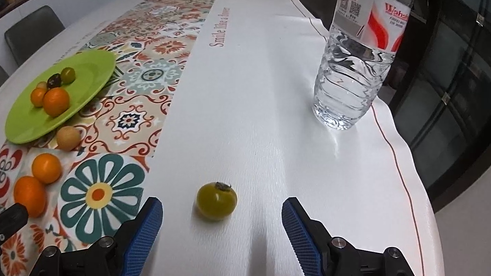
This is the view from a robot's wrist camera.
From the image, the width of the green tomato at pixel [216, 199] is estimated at 0.028 m.
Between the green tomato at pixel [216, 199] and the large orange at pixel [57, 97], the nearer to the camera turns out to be the green tomato.
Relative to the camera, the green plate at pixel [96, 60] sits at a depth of 0.291 m.
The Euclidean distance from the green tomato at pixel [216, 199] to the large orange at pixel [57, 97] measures 0.231 m.
